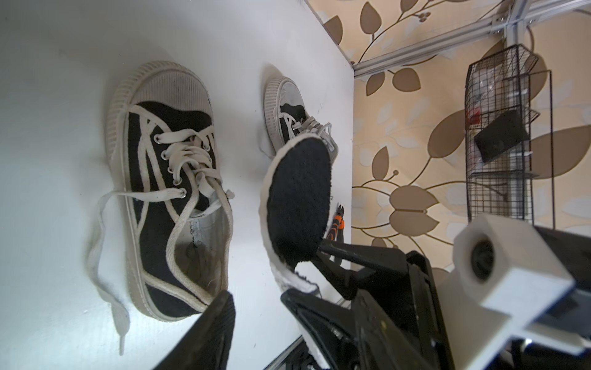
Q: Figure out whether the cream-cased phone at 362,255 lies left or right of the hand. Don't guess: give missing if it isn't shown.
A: missing
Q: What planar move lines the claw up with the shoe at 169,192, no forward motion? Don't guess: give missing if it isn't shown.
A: 10.5 centimeters left, then 0.5 centimeters up.
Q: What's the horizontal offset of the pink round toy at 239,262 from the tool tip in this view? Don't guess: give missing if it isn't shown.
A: missing
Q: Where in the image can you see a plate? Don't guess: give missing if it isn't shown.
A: missing
